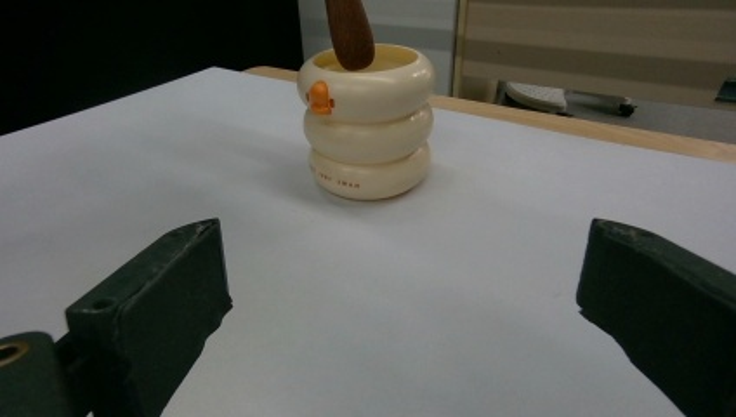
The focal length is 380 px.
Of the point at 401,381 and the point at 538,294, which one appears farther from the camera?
the point at 538,294

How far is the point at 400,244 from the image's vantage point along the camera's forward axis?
0.260 metres

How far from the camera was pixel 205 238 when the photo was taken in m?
0.078

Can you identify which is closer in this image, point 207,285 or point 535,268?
point 207,285

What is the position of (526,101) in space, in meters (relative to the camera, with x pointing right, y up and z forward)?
(0.785, 0.523, 1.849)

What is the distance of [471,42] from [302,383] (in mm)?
1474

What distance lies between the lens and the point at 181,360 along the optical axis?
0.071 meters

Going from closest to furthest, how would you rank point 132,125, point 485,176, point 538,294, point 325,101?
point 538,294
point 325,101
point 485,176
point 132,125

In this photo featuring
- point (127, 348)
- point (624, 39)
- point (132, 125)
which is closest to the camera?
point (127, 348)

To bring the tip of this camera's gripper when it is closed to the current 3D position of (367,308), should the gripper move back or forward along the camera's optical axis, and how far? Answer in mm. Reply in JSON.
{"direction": "forward", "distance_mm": 105}

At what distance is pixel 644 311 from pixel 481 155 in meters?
0.295

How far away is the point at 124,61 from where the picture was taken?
3.148 ft

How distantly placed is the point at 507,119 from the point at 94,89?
0.976 m

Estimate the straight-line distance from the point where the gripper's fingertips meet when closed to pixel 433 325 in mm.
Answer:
112

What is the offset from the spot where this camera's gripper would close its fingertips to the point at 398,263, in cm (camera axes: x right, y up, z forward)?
(1.1, -2.9, 13.3)

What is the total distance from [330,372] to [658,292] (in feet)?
0.498

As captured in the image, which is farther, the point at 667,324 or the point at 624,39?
the point at 624,39

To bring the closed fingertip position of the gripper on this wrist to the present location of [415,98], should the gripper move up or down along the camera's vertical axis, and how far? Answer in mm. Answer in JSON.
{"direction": "up", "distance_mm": 83}

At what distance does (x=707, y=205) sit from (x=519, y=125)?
17.7 centimetres

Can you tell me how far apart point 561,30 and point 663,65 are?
12.37 inches

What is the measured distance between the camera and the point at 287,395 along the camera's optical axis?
0.177m

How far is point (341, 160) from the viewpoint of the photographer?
11.12 inches

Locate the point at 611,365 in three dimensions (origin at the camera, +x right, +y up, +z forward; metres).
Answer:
(0.118, -0.076, 0.181)

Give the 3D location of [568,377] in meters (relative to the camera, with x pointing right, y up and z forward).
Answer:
(0.095, -0.080, 0.177)

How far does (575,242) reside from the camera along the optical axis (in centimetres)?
25.2

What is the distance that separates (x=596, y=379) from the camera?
0.176 meters

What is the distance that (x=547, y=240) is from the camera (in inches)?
10.06
